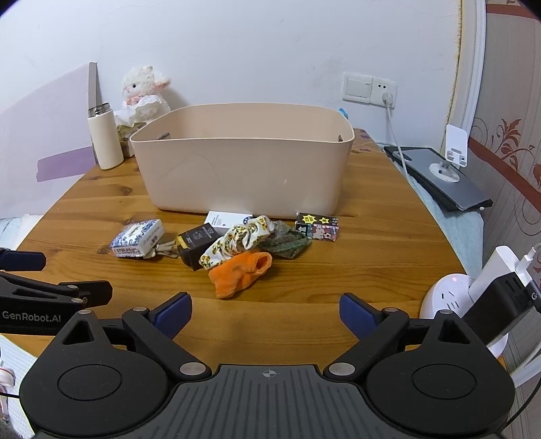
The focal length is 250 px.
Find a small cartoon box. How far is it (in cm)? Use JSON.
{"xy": [314, 226], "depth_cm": 29.8}
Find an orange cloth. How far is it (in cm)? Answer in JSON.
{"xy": [239, 272], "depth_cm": 23.8}
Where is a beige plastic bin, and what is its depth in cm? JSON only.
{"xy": [275, 160], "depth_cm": 26.9}
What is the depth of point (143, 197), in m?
0.39
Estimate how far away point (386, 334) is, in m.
0.07
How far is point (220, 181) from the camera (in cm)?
29.6
